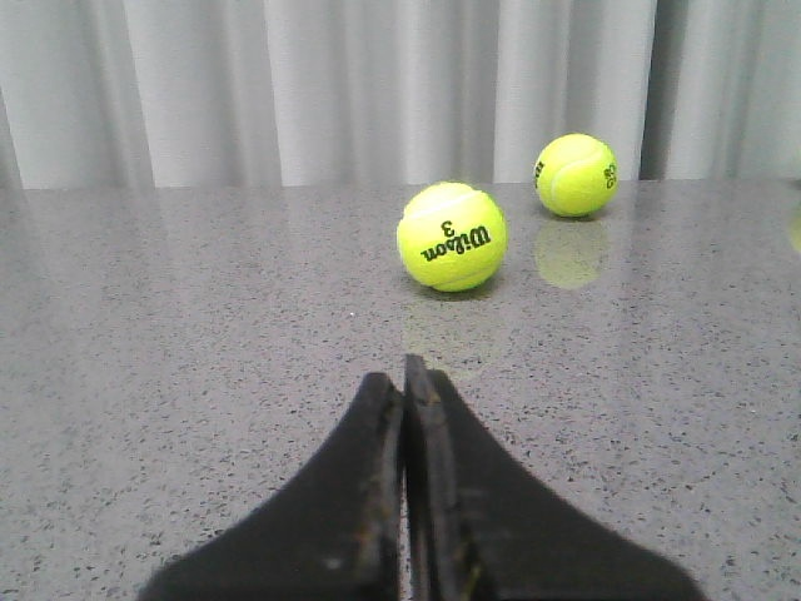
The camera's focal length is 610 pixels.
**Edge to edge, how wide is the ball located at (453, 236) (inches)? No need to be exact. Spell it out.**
Three inches

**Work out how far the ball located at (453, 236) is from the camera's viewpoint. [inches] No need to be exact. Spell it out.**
Fifteen inches

